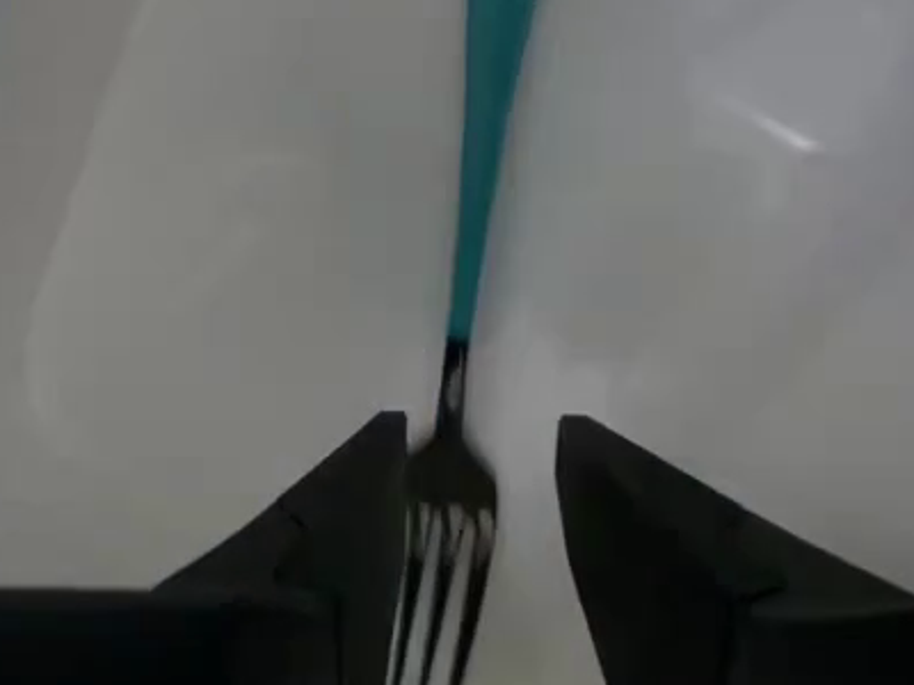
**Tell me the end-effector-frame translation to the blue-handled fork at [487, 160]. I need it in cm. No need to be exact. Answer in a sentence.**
The TCP reaches the blue-handled fork at [487, 160] after a tool-frame translation of 0 centimeters left, 4 centimeters up and 3 centimeters forward.

